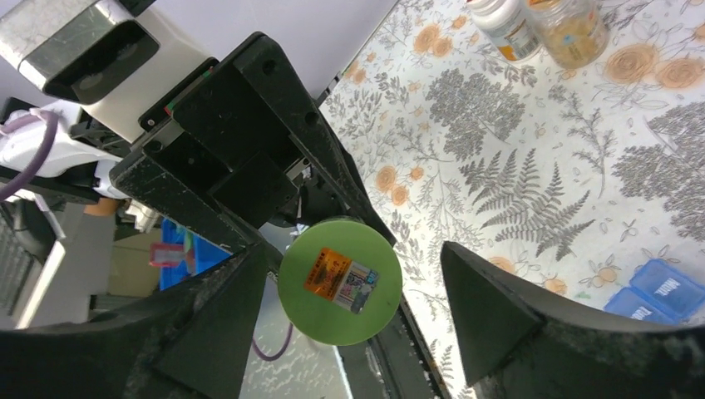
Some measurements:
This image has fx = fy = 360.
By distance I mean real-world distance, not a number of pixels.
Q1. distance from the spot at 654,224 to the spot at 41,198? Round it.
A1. ~79 cm

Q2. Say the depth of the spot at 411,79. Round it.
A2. ~54 cm

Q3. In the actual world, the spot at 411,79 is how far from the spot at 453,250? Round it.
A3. ~46 cm

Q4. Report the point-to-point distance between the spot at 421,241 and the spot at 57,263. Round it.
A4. ~59 cm

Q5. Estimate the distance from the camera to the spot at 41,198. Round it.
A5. ~56 cm

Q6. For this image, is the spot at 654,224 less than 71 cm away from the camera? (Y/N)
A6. Y

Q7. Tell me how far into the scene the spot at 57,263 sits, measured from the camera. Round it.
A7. ~58 cm

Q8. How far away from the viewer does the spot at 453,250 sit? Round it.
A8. ~13 cm

